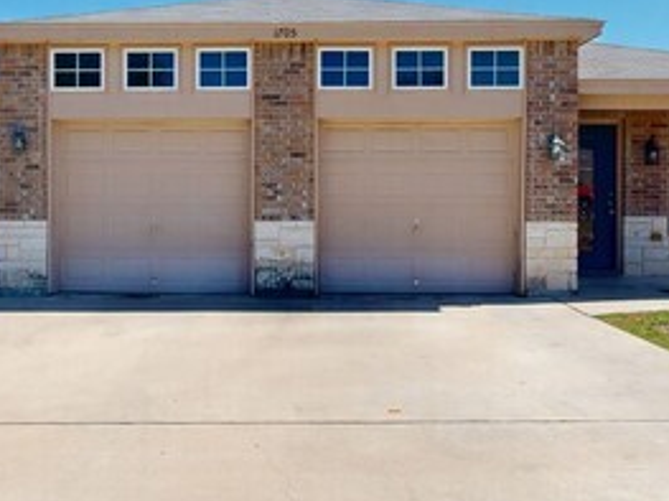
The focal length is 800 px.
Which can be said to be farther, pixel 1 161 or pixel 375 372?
pixel 1 161

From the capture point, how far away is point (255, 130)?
35.2 feet

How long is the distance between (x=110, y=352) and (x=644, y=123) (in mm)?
9157

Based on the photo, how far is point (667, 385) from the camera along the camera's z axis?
6.82 meters

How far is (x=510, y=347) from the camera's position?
26.8ft

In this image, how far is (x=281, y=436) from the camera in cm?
539

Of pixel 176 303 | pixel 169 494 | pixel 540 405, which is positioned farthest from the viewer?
pixel 176 303

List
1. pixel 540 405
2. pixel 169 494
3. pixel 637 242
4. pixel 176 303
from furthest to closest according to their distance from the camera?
pixel 637 242
pixel 176 303
pixel 540 405
pixel 169 494

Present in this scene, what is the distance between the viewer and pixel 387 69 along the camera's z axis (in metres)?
10.7

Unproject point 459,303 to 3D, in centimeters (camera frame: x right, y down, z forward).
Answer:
(160, 67, 1060)

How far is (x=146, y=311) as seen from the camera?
9.86 metres

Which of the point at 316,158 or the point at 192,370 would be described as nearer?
the point at 192,370

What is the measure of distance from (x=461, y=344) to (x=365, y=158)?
12.1 ft

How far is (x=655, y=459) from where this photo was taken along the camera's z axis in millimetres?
5141

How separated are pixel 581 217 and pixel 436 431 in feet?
27.1

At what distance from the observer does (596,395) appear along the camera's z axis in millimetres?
6529

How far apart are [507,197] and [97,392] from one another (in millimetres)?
6748

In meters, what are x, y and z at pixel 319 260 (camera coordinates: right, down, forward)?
(-0.24, 0.12, 11.17)

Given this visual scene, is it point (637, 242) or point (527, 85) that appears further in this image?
point (637, 242)

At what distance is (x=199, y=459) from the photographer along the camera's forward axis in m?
4.95

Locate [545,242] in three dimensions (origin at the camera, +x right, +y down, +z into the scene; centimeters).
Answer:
(284, -13, 1109)

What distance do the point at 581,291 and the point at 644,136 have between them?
305 cm

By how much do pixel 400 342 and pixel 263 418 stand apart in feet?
9.33
